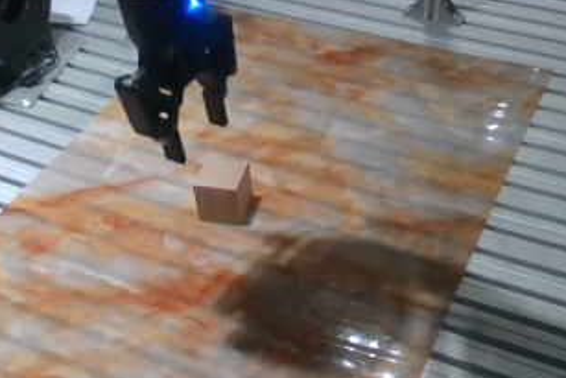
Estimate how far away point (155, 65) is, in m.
0.738
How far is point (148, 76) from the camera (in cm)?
74.3
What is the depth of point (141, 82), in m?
0.726
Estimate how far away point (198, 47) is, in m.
0.764
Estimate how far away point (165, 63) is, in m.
0.745
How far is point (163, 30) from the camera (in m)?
0.714
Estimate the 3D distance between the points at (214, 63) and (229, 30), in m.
0.038
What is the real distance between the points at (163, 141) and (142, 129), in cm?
2.7
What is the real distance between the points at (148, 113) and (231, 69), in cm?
12.0
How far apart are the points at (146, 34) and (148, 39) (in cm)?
0.5
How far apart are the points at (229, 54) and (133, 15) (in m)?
0.125
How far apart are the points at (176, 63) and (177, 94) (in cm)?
2.8
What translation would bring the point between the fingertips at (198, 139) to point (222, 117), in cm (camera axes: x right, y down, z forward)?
2.3, -2.4, 1.1
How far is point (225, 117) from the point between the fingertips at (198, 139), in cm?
3.7
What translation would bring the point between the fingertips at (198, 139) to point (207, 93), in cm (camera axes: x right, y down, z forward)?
0.9, -4.5, -0.1
